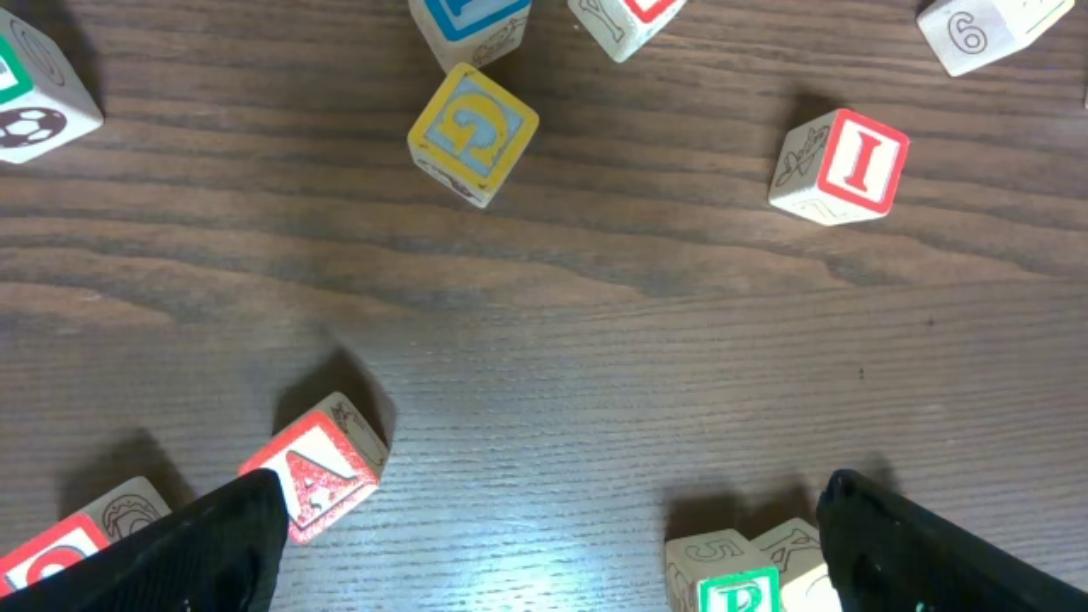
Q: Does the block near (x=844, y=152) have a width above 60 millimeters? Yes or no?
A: no
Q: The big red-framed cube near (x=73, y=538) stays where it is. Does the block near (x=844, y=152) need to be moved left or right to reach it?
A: left
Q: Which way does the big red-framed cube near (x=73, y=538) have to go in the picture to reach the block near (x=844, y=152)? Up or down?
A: up
